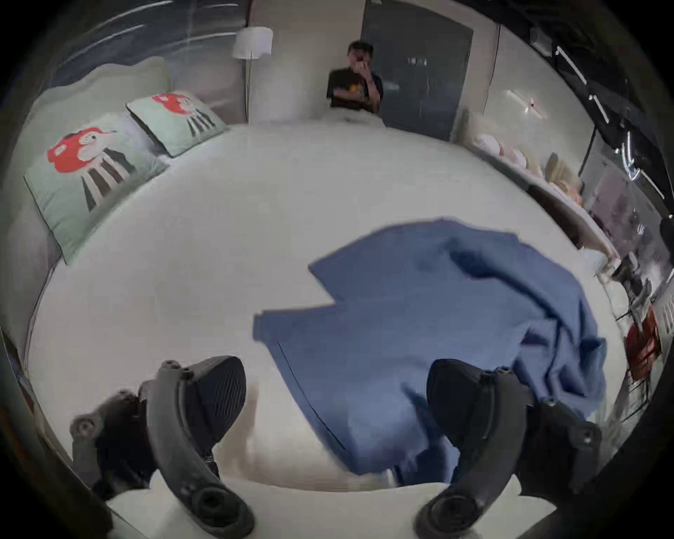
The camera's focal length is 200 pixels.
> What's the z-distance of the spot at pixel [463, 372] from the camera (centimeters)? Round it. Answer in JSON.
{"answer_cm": 7}
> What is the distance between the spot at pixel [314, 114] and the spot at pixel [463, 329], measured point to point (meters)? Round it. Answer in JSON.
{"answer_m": 2.68}
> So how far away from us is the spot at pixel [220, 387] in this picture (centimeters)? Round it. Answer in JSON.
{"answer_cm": 7}
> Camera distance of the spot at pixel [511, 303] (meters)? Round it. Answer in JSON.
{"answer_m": 0.18}
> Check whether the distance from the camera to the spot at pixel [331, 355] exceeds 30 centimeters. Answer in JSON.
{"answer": false}
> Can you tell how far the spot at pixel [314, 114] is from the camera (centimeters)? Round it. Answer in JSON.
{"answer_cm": 196}
